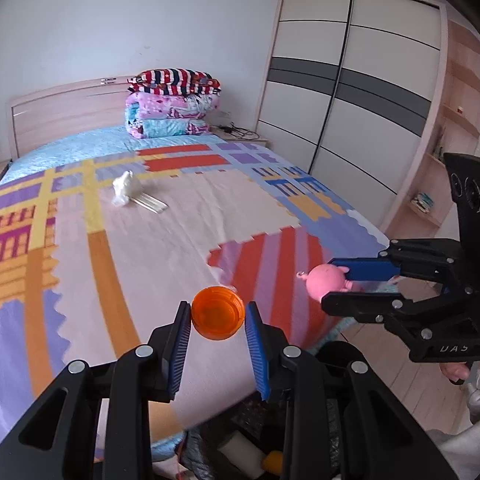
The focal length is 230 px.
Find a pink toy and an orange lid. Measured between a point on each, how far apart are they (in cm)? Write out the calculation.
Pink toy: at (327, 277), depth ≈ 13.9 cm
Orange lid: at (216, 309), depth ≈ 12.6 cm
Gap in the image plane ≈ 7.6 cm
Depth gap = 13.9 − 12.6 = 1.3 cm
Straight-line distance = √(gap in the image plane² + depth gap²) = √(7.6² + 1.3²) = 7.7 cm
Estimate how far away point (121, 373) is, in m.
0.065
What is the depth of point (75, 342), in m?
0.160
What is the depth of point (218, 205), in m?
0.341
